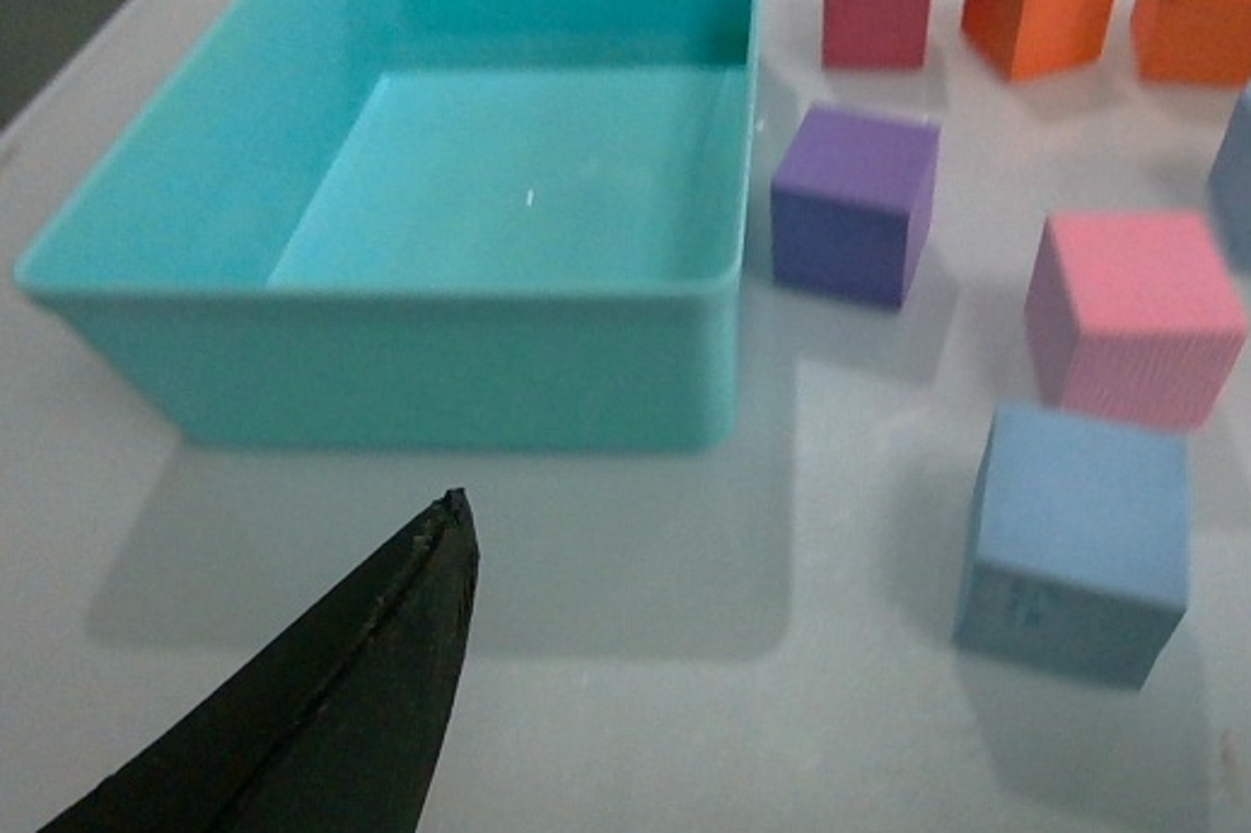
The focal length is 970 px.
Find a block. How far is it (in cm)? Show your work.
Location: (1078, 517)
Edge pixels: (1055, 670), (1105, 424)
Size in pixels = √((1105 - 1055)² + (670 - 424)²) = 251 px
Physical size ≈ 7.9 cm
Distance = focal length × physical size / size in pixels = 970 × 7.9 / 251 = 30.5 cm
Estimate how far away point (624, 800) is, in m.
0.288
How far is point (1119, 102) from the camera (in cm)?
53.0
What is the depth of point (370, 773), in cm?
7.8
